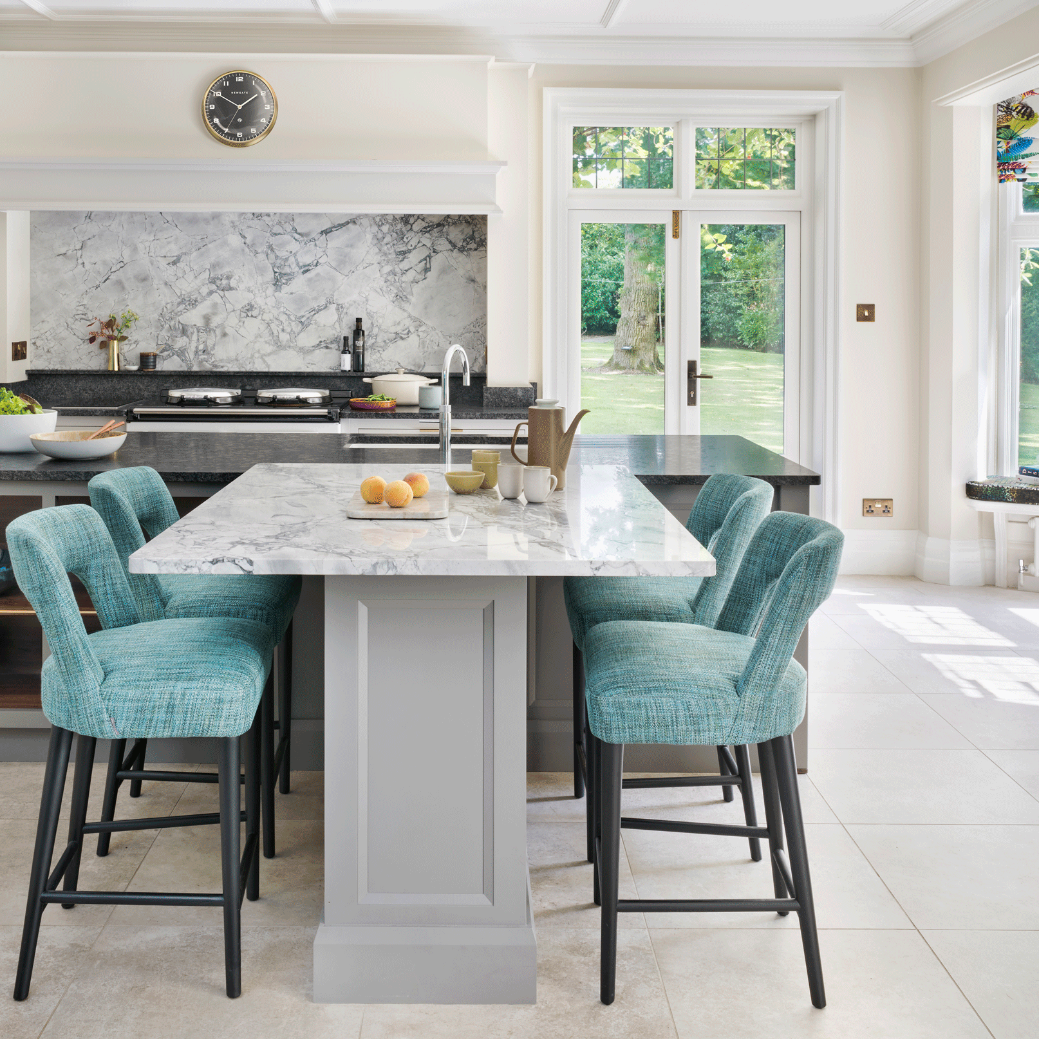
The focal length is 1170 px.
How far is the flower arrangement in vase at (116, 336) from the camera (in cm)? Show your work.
Edges: (129, 308), (107, 368)
Physical size ≈ 33.5 cm
Apparent size = sqrt((129 - 107)^2 + (368 - 308)^2) = 64 px
Distance from the camera = focal length * physical size / apparent size = 1170 * 33.5 / 64 = 612.4 cm
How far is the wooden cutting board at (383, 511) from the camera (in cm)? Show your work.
Edges: (348, 504), (449, 507)
Physical size ≈ 21.0 cm
Apparent size = sqrt((449 - 348)^2 + (507 - 504)^2) = 101 px
Distance from the camera = focal length * physical size / apparent size = 1170 * 21.0 / 101 = 243.3 cm
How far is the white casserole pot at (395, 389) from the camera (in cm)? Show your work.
Edges: (363, 378), (428, 386)
Physical size ≈ 31.4 cm
Apparent size = sqrt((428 - 363)^2 + (386 - 378)^2) = 65 px
Distance from the camera = focal length * physical size / apparent size = 1170 * 31.4 / 65 = 565.2 cm
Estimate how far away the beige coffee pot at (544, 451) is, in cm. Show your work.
Edges: (582, 409), (556, 489)
Physical size ≈ 19.7 cm
Apparent size = sqrt((582 - 556)^2 + (489 - 409)^2) = 84 px
Distance from the camera = focal length * physical size / apparent size = 1170 * 19.7 / 84 = 274.4 cm
